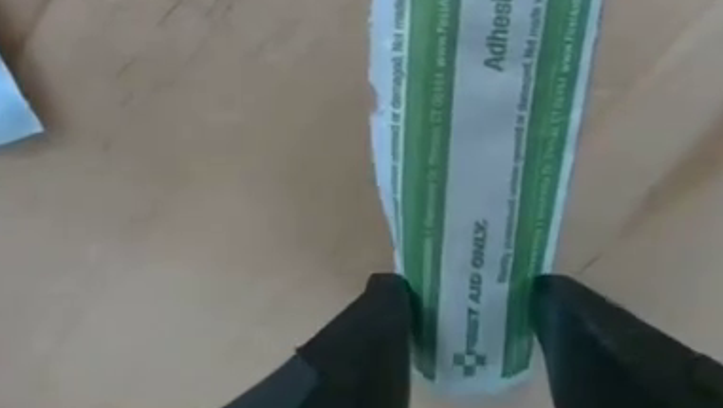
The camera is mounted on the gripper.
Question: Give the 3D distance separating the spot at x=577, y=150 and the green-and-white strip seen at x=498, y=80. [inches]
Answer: 0.6 in.

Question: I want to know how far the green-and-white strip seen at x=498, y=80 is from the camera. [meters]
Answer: 0.085 m.

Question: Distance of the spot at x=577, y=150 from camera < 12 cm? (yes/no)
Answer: Yes.

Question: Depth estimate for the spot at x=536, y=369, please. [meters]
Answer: 0.102 m.

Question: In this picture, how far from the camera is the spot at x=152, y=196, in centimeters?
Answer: 8.9 cm.

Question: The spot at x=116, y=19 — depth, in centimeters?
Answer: 8.0 cm.

